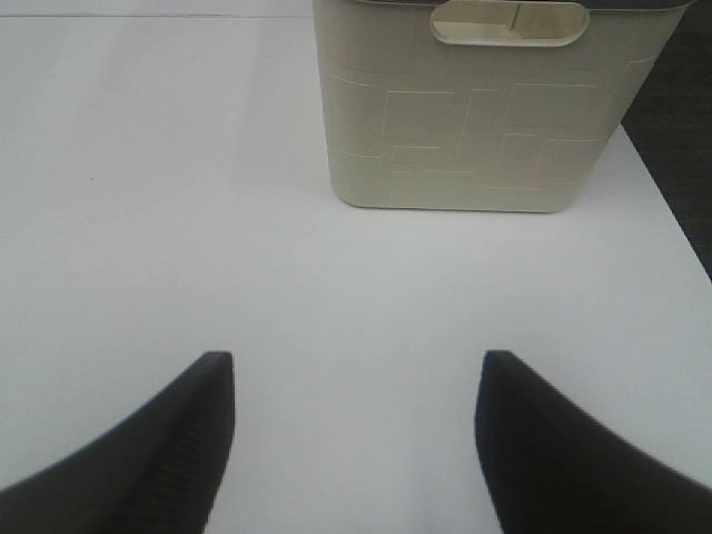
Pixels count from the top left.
offset from gripper axis to the bin located at (x=490, y=124) = Right: 0.104 m, up: 0.012 m
tool tip to the bin located at (x=490, y=124) along axis = 0.307 m
